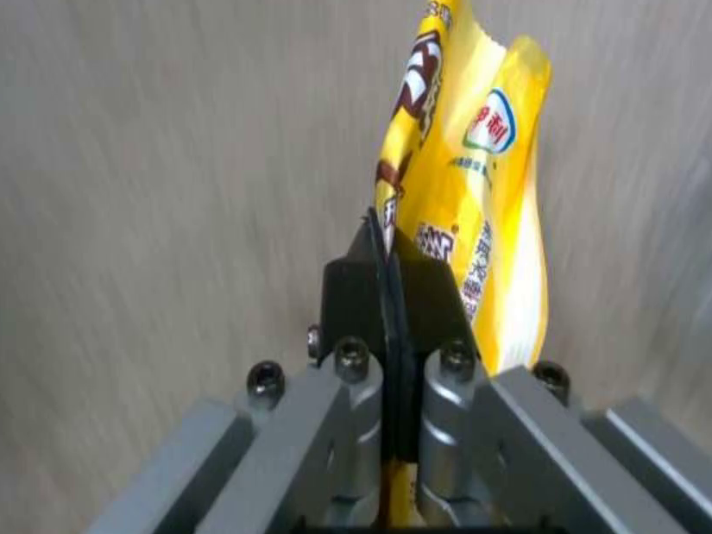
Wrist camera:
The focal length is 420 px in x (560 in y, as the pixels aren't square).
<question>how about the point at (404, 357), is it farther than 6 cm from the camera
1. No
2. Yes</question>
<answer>2</answer>
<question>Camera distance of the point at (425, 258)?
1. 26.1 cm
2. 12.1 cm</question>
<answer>2</answer>
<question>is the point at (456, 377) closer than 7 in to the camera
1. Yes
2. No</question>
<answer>1</answer>
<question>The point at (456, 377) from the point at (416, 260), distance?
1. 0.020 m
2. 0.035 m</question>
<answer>2</answer>
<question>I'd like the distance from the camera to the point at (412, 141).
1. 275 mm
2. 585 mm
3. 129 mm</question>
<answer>3</answer>
